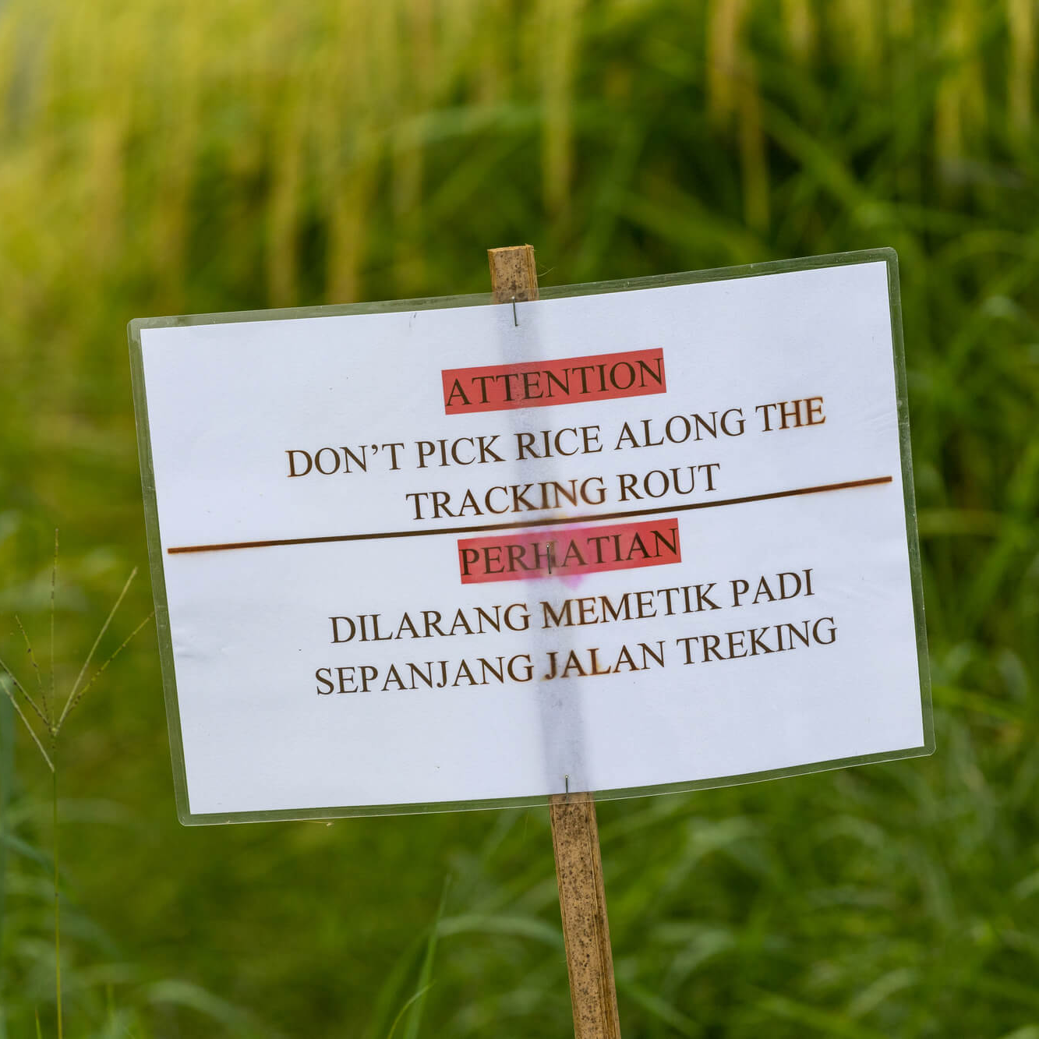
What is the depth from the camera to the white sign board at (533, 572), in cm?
233.0
